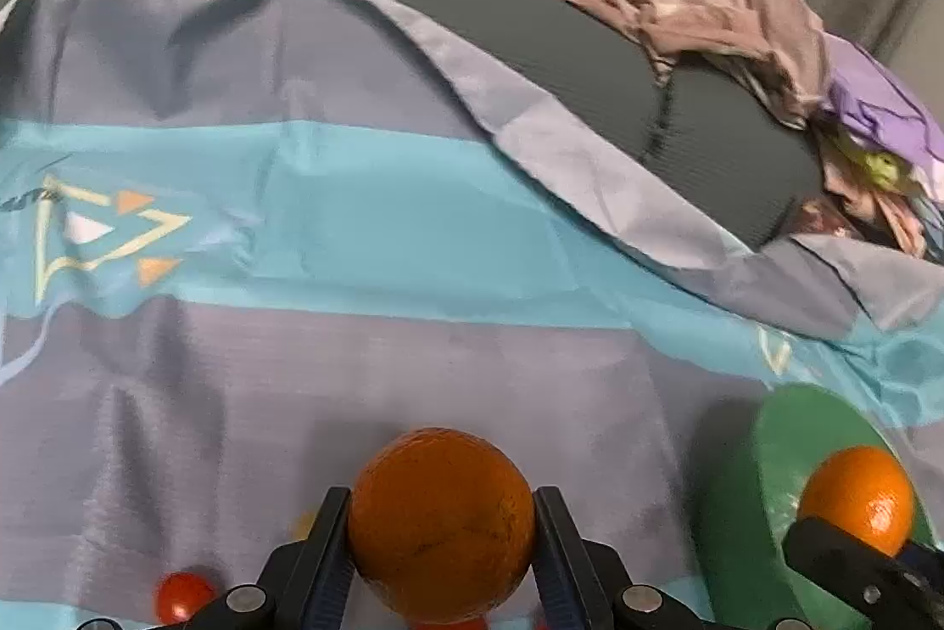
If I poke the striped blue-and-grey cloth seen at column 298, row 258 on its left side, will it slide toward the centre of the photo? Answer: Yes
If you guide a person sharing the camera's view toward the striped blue-and-grey cloth seen at column 298, row 258 by clock directions, with 12 straight ahead, is it closer to 3 o'clock or 9 o'clock? Answer: 9 o'clock
